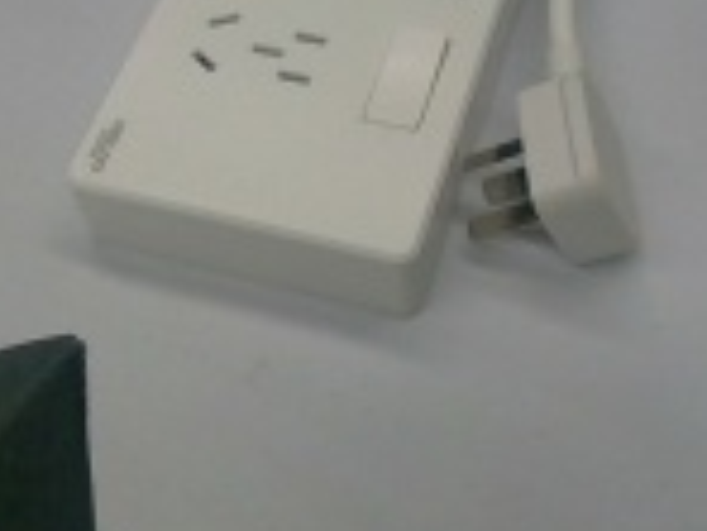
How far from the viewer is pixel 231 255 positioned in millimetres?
247

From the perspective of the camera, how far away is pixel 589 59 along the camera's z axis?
0.282m

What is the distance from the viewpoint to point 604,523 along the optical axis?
21.6 centimetres

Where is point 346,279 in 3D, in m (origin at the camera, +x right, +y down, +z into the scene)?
(-0.001, 0.004, 0.239)

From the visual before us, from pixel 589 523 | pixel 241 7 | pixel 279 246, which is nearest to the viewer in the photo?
pixel 589 523

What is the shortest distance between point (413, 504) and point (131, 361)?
7.5 cm

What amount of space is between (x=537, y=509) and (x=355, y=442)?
0.042 m

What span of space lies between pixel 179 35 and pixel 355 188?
6.6cm

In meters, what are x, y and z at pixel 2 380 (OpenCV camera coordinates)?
(-0.029, 0.010, 0.087)

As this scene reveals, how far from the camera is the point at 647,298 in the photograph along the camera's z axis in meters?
0.243

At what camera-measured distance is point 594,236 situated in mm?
235

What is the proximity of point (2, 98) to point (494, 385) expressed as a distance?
0.158 m

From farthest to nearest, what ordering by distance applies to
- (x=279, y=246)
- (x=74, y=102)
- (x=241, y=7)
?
(x=74, y=102)
(x=241, y=7)
(x=279, y=246)

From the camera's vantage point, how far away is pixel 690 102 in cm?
27.2

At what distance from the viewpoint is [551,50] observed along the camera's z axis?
0.847ft

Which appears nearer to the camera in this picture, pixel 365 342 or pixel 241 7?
pixel 365 342

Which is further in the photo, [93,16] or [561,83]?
[93,16]

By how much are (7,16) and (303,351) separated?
14.3cm

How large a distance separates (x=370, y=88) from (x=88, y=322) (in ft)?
0.288

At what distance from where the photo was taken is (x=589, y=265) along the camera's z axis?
0.249m

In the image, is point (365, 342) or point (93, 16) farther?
point (93, 16)

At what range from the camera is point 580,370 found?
0.770 ft

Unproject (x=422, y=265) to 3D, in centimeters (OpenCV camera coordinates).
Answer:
(1.6, 0.0, 23.5)
